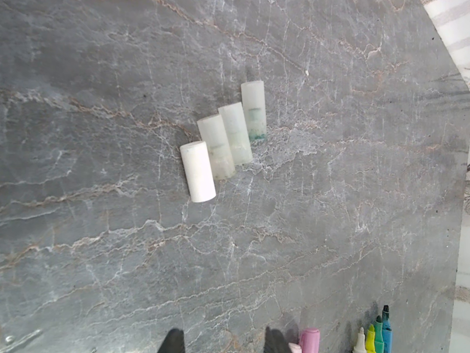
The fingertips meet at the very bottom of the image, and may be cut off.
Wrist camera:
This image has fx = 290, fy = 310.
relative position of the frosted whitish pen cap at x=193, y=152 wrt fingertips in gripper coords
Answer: left 1.5 centimetres, up 2.7 centimetres, forward 8.8 centimetres
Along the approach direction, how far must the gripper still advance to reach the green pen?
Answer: 16.7 centimetres
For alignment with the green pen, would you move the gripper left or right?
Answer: right
